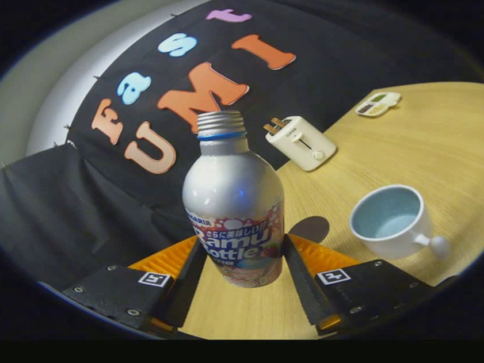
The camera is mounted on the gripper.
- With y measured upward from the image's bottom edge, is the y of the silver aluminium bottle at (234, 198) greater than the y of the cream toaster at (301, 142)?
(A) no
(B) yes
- (A)
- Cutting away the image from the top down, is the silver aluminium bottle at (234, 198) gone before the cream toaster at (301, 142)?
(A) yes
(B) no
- (B)
